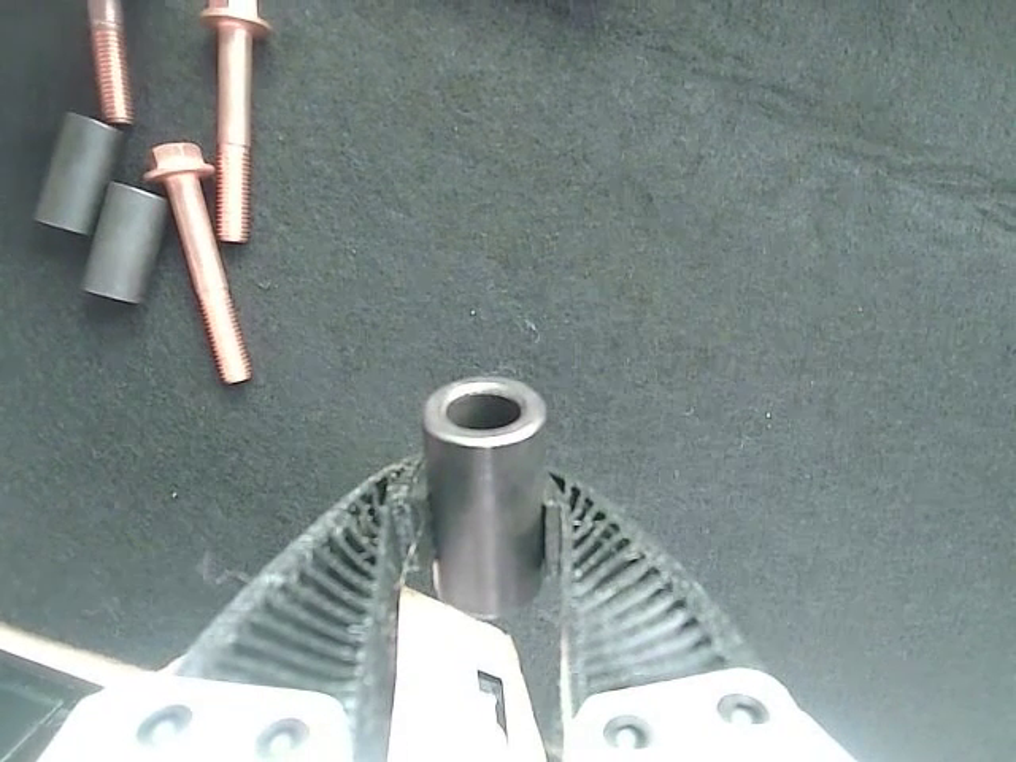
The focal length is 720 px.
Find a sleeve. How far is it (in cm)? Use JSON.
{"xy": [481, 478], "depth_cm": 11.1}
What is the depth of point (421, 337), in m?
0.254
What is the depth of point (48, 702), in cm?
23.4
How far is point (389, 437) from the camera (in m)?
0.253
